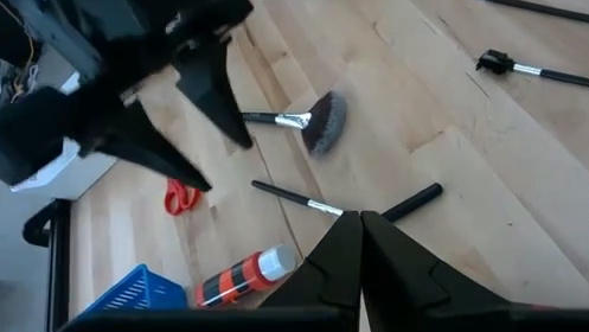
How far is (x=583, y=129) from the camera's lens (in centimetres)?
24.8

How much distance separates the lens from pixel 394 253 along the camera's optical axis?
7.6cm

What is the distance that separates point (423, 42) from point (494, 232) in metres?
0.189

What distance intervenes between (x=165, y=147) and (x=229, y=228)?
0.645 feet

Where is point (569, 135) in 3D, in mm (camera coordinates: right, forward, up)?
(193, 252, 21)

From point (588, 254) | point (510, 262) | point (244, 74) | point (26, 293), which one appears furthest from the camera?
point (26, 293)

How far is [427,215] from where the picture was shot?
0.295m

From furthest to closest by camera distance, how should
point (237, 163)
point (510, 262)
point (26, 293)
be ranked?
1. point (26, 293)
2. point (237, 163)
3. point (510, 262)

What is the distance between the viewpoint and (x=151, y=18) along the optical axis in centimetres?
18.8

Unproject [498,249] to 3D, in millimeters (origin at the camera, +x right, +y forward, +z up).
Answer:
(142, 257, -58)

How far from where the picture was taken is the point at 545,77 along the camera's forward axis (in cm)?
27.4

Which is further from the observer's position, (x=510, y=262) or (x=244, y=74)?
(x=244, y=74)

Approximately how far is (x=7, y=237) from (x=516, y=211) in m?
3.530

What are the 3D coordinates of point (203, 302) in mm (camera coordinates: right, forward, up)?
(-83, 363, -126)

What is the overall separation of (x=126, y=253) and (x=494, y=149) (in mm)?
455

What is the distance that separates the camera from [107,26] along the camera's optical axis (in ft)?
0.675

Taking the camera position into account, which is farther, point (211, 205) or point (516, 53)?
point (211, 205)

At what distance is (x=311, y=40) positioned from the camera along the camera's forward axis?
447mm

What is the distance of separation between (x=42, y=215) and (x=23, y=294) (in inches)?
93.90

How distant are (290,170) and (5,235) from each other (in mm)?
3391

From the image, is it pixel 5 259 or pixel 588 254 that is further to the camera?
pixel 5 259

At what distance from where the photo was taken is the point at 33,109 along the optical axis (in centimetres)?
19.0

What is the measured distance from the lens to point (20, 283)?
2573 millimetres
